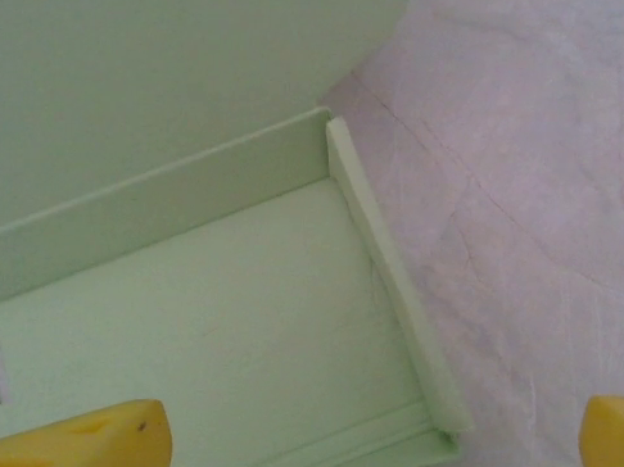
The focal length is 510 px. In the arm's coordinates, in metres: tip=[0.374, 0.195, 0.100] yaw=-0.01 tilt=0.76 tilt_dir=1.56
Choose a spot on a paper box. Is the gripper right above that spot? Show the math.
Paper box: at (217, 312)
Going straight down, the gripper lands at: (374, 411)
Gap right in the image ≈ -0.056 m
Gap up in the image ≈ 0.035 m
Image right, in the arm's axes = (cos(yaw), sin(yaw)) = (cos(-0.01), sin(-0.01)) = (1.000, -0.010)
Image up, in the arm's axes = (-sin(yaw), cos(yaw)) = (0.010, 1.000)
Move = gap right · image right + gap up · image up = -0.056 · (1.000, -0.010) + 0.035 · (0.010, 1.000) = (-0.056, 0.036) m
Target = tip + move = (0.374, 0.195) + (-0.056, 0.036) = (0.318, 0.231) m
Length of the move = √((-0.056)² + 0.036²) = 0.067 m
Lined up (within 0.02 m)? 0.067 ≥ 0.02, so no
